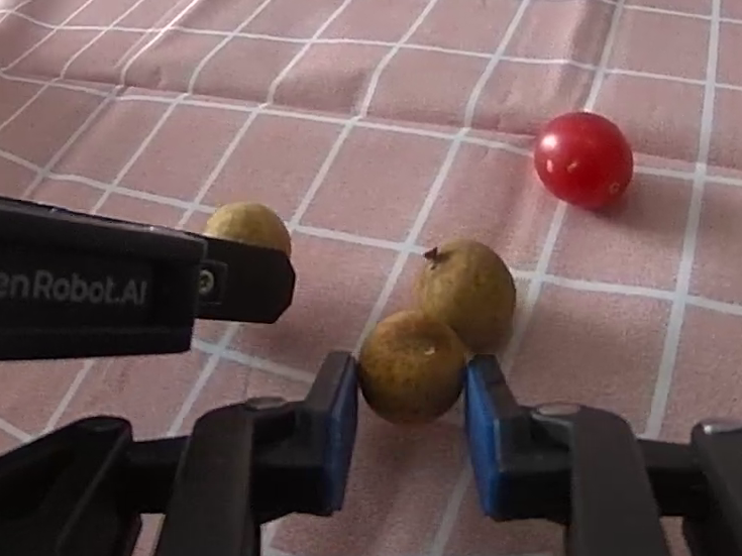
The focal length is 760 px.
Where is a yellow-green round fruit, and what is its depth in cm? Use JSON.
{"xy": [411, 362], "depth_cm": 13.3}
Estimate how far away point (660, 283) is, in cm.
19.0
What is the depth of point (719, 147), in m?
0.218
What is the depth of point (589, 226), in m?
0.208
